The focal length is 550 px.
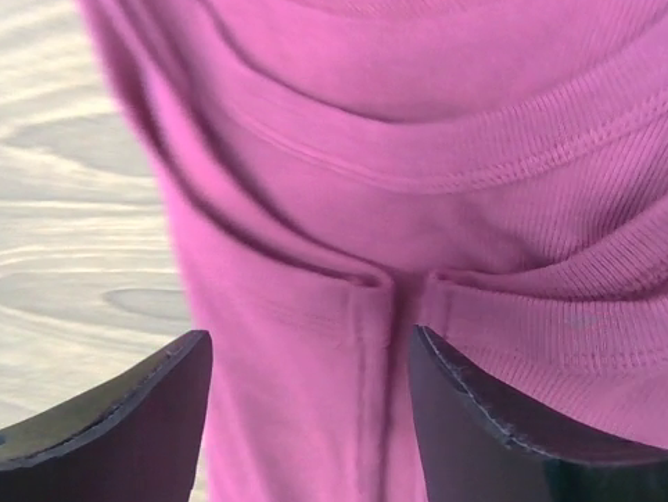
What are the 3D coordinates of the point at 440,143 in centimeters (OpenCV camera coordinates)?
(3.2, -3.2, 16.5)

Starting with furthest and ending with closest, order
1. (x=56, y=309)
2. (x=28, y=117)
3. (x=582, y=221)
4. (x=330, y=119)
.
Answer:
1. (x=56, y=309)
2. (x=28, y=117)
3. (x=330, y=119)
4. (x=582, y=221)

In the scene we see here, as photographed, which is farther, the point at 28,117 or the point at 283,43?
the point at 28,117

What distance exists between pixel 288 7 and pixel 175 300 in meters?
0.12

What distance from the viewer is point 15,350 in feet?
0.94

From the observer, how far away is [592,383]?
0.502 feet

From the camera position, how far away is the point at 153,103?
0.21m

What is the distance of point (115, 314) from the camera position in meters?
0.25

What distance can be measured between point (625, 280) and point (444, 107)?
0.07 metres

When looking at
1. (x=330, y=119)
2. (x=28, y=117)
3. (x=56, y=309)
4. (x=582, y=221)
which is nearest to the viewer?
(x=582, y=221)

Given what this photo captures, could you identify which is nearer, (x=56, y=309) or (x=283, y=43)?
(x=283, y=43)

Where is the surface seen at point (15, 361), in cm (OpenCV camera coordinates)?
(-17.2, 5.9, 28.9)

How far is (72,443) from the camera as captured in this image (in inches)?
2.87

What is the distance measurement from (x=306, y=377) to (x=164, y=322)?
7.4cm

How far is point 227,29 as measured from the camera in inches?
7.51

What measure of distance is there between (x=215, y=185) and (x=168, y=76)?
0.04 meters

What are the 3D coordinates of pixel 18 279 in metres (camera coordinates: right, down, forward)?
(-0.159, 0.014, 0.272)

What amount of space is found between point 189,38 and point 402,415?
15.4 cm

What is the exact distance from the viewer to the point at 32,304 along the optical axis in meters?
0.27

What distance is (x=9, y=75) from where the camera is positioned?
9.58 inches

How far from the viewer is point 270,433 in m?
0.21

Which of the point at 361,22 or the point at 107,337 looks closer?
the point at 361,22

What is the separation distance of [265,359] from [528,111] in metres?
0.12
